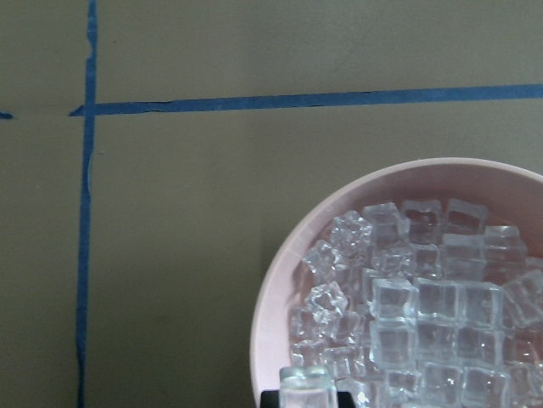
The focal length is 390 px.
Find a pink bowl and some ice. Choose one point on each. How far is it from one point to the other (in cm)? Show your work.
Pink bowl: pixel (476, 183), depth ≈ 23.3 cm
Ice: pixel (304, 387), depth ≈ 14.3 cm
Difference in the image plane ≈ 13.5 cm
Depth difference = 23.3 - 14.3 = 9.0 cm
Total distance = sqrt(difference in the image plane^2 + depth difference^2) = sqrt(13.5^2 + 9.0^2) = 16.2 cm
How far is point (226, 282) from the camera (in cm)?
33.2
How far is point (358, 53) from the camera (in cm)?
33.1
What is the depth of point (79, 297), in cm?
34.7
